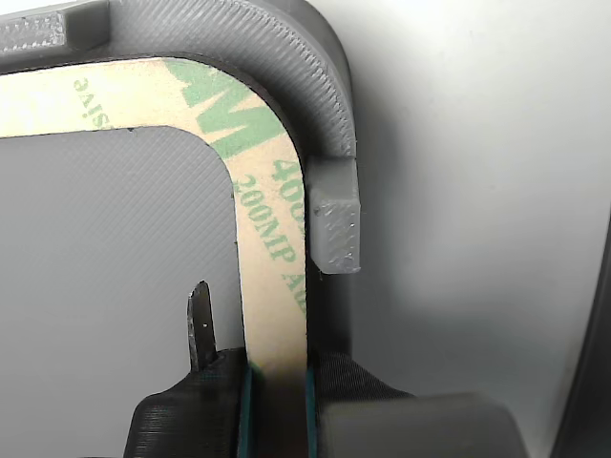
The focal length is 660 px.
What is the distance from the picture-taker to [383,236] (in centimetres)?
18.4

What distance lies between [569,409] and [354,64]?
141 millimetres

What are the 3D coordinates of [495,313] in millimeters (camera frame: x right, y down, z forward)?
(55, 21, 195)

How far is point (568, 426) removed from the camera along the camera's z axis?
214 mm

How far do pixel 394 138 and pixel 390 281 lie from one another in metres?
0.04

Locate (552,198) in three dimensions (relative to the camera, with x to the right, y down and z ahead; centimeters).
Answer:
(6.7, -1.3, 17.7)

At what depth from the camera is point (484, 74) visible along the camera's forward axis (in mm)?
162

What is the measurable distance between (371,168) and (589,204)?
0.217 ft

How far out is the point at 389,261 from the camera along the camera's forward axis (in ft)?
0.61

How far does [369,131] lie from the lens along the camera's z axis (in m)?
0.17

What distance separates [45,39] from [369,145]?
10.0 centimetres

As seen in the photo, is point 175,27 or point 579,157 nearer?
point 175,27

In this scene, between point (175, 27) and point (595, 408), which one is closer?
point (175, 27)

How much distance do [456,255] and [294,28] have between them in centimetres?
9.8

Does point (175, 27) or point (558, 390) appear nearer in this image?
point (175, 27)

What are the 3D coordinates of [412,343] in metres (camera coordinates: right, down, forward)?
(0.030, 0.030, 0.200)

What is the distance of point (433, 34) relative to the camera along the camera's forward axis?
158 mm

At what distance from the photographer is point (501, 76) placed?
0.532 feet

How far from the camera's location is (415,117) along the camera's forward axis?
16.8 centimetres

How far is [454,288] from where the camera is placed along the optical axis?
0.627 ft
